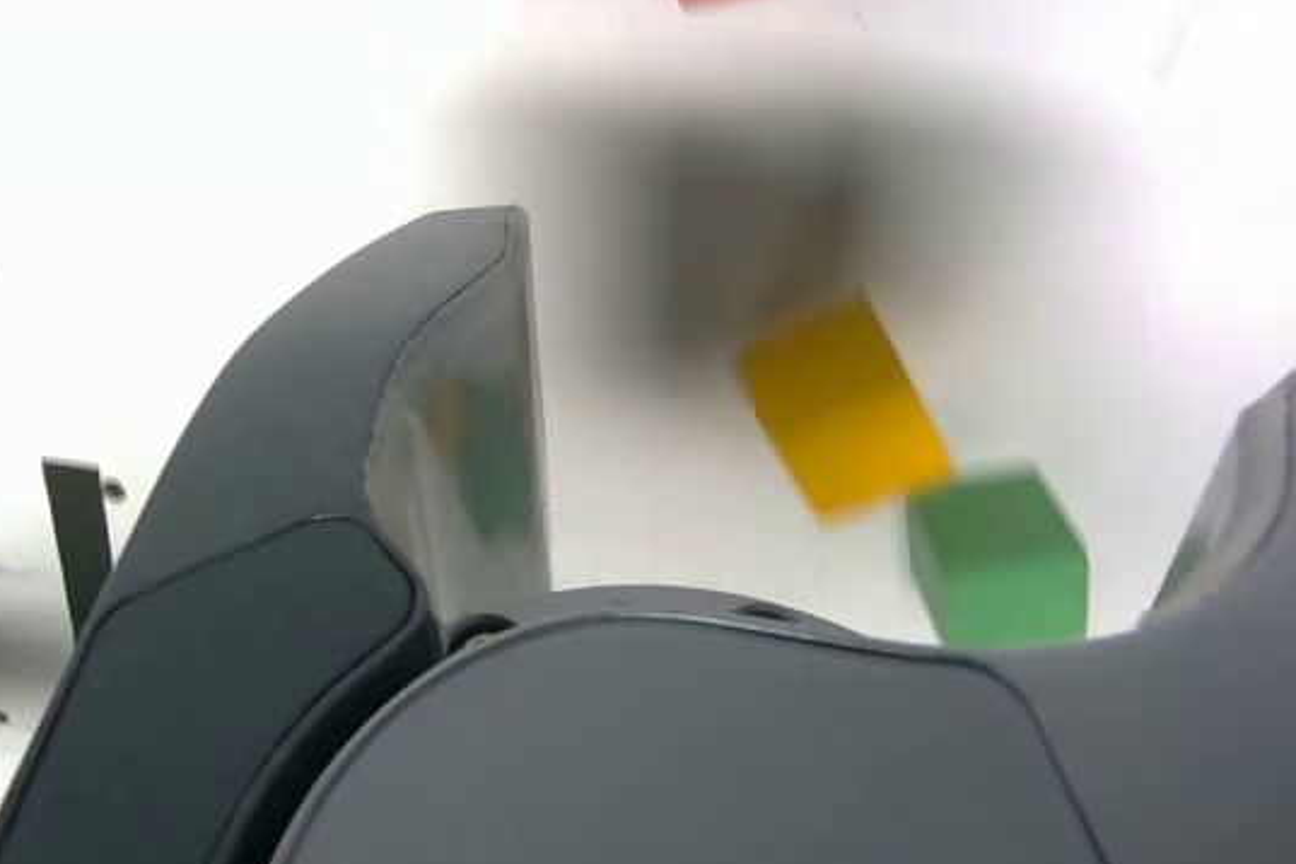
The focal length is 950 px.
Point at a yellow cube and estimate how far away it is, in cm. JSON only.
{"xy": [838, 404], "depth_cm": 25.8}
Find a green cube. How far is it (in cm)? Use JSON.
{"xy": [997, 561], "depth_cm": 27.2}
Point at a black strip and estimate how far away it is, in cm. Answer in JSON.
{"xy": [76, 495], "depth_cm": 32.8}
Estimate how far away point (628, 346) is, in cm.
28.5
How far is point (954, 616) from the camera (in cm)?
27.7
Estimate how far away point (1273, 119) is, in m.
0.24
